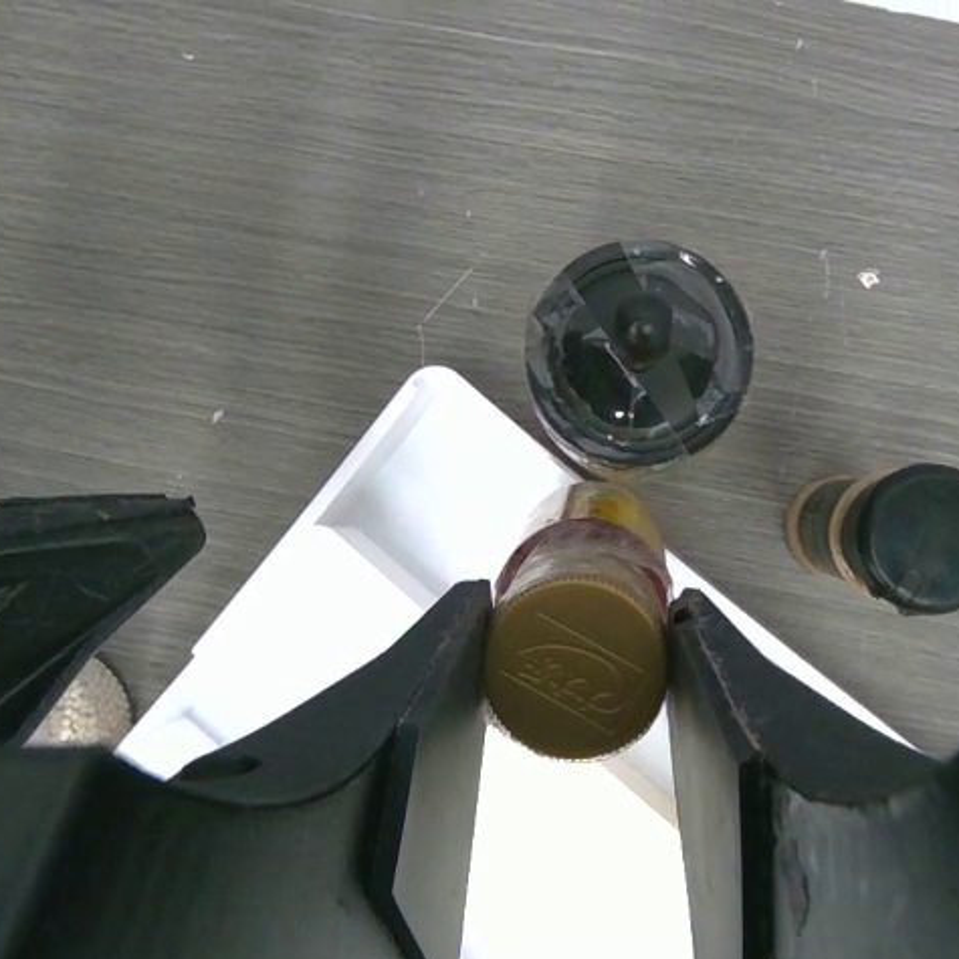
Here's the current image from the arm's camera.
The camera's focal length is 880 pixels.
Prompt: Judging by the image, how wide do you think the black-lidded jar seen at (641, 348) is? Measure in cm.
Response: 6.0

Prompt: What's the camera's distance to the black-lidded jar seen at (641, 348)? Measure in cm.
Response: 23.1

